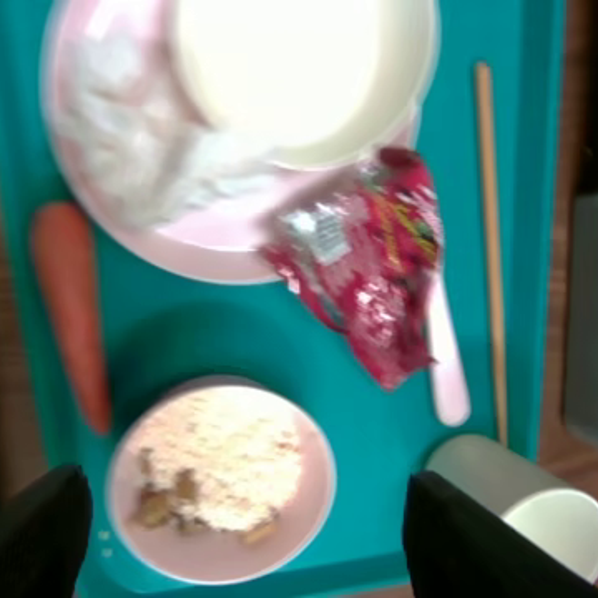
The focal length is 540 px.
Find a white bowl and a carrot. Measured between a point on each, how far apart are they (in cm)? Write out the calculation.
White bowl: at (304, 72), depth ≈ 28.4 cm
Carrot: at (60, 240), depth ≈ 26.8 cm
Gap in the image plane ≈ 15.3 cm
Depth gap = 28.4 − 26.8 = 1.6 cm
Total distance = √(gap in the image plane² + depth gap²) = √(15.3² + 1.6²) = 15.4 cm
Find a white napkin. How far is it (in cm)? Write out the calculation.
Location: (168, 165)
Opposite edges: (105, 200), (181, 104)
Size in pixels = √((181 − 105)² + (200 − 104)²) = 122 px
Actual size ≈ 5.9 cm
Depth = focal length × actual size ÷ size in pixels = 540 × 5.9 ÷ 122 = 26.1 cm
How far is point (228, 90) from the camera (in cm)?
28.2
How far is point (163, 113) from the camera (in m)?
0.250
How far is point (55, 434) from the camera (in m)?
0.306
